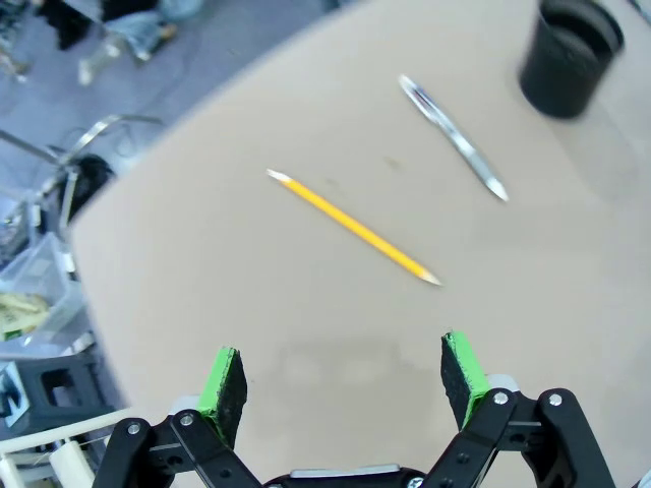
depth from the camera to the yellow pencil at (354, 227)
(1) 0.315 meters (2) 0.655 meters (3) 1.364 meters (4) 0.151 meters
1
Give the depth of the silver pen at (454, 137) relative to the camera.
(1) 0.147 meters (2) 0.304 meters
2
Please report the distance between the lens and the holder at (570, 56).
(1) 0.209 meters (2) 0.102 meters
1
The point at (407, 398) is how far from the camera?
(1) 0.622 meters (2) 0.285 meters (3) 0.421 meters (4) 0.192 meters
2
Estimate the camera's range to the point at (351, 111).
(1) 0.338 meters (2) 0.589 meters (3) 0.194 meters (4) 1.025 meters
1
